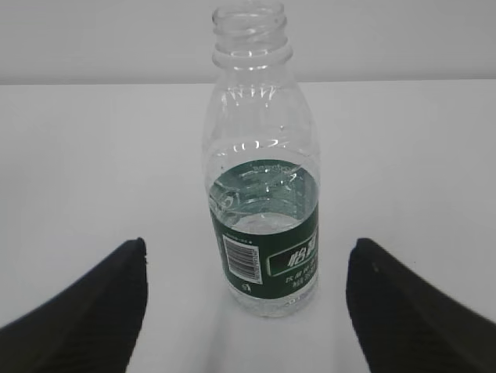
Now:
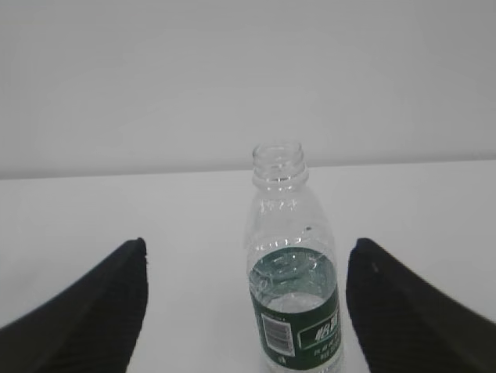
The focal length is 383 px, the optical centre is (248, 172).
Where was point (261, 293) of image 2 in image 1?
[225, 212]
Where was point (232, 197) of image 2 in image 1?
[199, 110]
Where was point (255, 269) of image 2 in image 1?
[217, 184]
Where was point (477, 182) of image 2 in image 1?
[474, 99]
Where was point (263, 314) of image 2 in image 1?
[225, 236]
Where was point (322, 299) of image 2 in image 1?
[298, 220]
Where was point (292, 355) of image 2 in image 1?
[259, 282]
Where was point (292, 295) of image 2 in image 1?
[261, 215]
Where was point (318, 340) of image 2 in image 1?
[290, 266]
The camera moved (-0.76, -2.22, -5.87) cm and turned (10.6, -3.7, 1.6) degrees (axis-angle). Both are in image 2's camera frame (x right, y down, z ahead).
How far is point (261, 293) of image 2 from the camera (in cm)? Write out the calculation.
Same point in image 1: (225, 212)
Lens distortion: small
Without the rotation = (225, 212) rotated by (-10.6, 3.7, -1.6) degrees = (252, 286)
Shift in x = 252 - 261 = -9 px, too small to triangulate
Depth by eye ~ 24.5 cm
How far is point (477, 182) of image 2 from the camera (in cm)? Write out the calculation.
Same point in image 1: (474, 99)
Lens distortion: small
Without the rotation = (474, 99) rotated by (-10.6, 3.7, -1.6) degrees = (503, 163)
Shift in x = 503 - 477 = 26 px
Pixels from centre = 503 - 248 = 255 px
Depth = (focal length * move right - pixels from centre * move ahead) / shift = (383 * (-0.76) - 255 * (-5.87)) / 26 = (-291.08 - (-1496.85)) / 26 = 1205.77 / 26 = 46.4 cm
